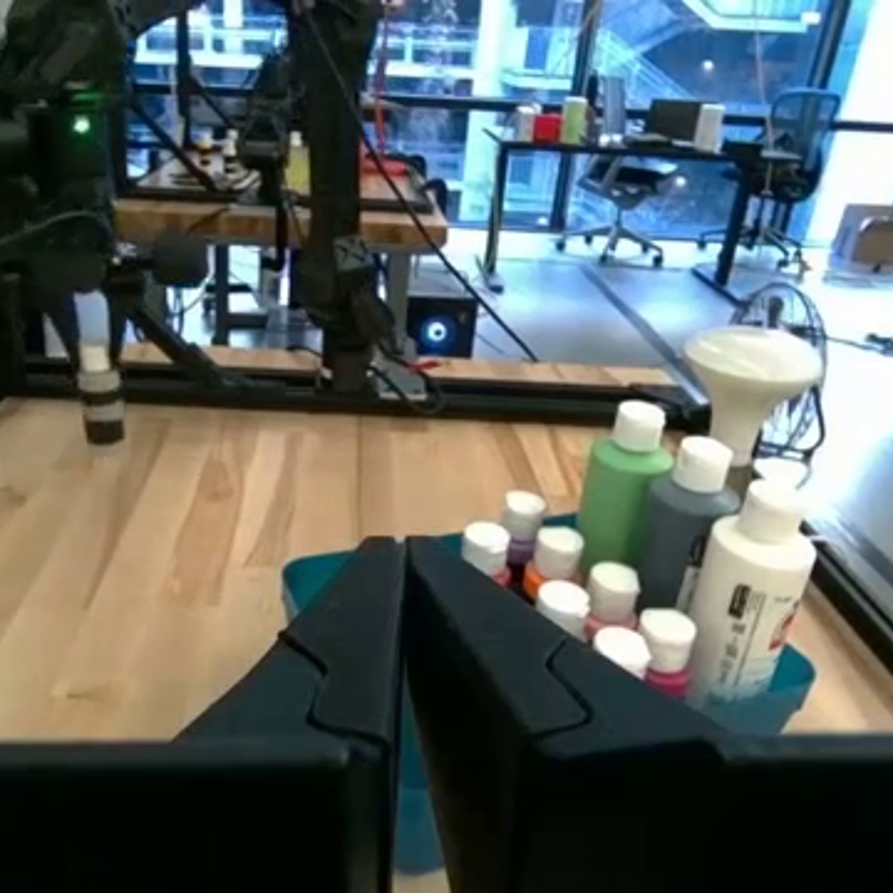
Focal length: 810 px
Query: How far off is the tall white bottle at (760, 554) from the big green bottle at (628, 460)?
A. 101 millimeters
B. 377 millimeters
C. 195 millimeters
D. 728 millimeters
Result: A
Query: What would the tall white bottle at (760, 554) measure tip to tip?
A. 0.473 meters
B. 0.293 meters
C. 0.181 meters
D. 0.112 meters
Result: D
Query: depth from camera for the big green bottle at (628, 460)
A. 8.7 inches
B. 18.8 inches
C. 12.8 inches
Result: B
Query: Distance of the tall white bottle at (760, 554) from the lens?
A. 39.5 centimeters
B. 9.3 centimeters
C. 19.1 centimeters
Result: A
